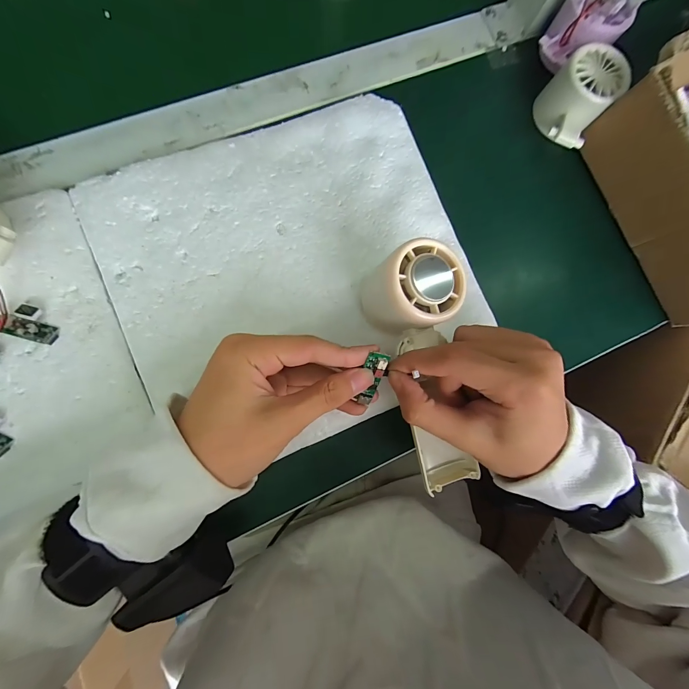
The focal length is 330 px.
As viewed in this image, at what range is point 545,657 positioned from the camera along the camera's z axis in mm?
224

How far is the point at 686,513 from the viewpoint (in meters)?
0.225

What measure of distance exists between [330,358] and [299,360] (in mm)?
19

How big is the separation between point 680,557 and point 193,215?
0.406 m

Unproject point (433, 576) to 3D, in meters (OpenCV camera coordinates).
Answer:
(0.079, 0.207, 0.291)

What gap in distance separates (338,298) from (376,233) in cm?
6.4

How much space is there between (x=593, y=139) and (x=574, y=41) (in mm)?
84

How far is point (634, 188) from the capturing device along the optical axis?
274 mm

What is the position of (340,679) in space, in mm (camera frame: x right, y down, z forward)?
(-2, 212, 206)

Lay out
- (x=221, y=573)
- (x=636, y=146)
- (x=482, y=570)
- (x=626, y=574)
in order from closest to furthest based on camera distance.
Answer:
(x=221, y=573) → (x=626, y=574) → (x=636, y=146) → (x=482, y=570)

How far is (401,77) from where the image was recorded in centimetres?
29.6

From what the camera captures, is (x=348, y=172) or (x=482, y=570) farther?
(x=482, y=570)

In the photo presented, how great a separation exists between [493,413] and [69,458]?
0.911 feet

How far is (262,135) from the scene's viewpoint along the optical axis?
268 millimetres

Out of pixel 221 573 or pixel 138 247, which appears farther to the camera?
pixel 138 247

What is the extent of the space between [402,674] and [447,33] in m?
0.520

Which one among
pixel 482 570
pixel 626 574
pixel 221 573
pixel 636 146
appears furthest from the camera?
pixel 482 570

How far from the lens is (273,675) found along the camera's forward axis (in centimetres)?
19.5

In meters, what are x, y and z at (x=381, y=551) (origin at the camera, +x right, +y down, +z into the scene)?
(0.033, 0.188, 0.296)

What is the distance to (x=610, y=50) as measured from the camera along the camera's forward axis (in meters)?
0.267

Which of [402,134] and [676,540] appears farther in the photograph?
[402,134]

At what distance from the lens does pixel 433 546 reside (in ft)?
0.996

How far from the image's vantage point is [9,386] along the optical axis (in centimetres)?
22.4
